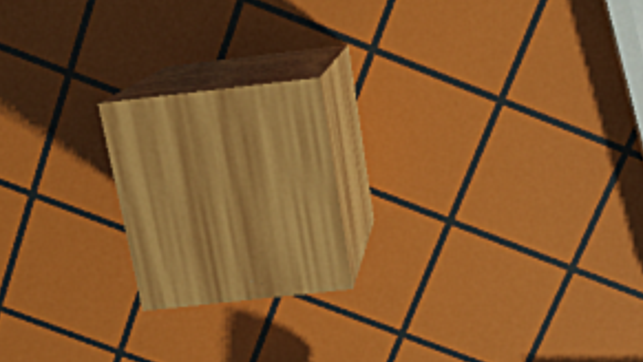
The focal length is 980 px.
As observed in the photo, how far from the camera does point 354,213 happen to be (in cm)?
25.0

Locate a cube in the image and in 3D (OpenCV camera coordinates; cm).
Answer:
[241,177], at (-1.8, -0.1, 23.1)

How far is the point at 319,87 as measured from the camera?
223mm

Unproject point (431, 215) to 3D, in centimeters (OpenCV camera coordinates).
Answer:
(3.2, 1.0, 28.1)

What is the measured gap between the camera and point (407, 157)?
277 millimetres

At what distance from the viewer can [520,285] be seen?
0.283 meters

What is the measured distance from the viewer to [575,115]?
0.874 ft

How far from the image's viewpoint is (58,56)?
28.4 cm

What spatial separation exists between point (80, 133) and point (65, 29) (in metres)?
0.030

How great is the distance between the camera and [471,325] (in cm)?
28.8

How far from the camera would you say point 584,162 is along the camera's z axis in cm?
27.0

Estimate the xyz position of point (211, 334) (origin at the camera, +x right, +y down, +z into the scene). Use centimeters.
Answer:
(-3.2, 4.6, 30.1)
